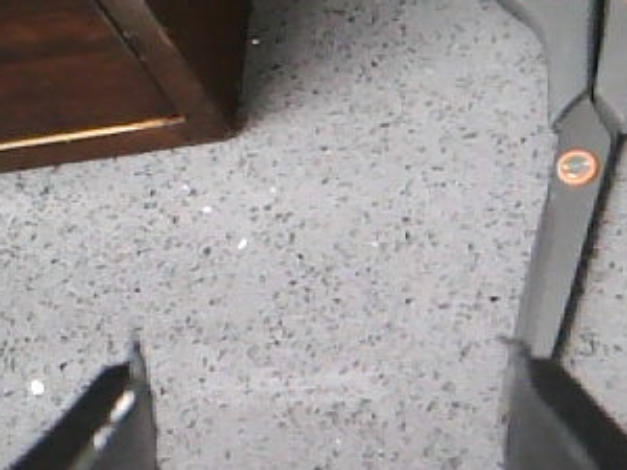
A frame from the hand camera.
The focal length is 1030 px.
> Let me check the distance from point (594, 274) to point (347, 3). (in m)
Between point (594, 274) and point (347, 3), the distance is 0.135 m.
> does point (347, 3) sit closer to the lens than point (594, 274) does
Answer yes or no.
No.
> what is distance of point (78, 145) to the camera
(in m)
The distance between the lens and point (78, 145) is 0.344 m.
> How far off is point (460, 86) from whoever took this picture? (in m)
The estimated depth of point (460, 86) from the camera is 0.322 m.
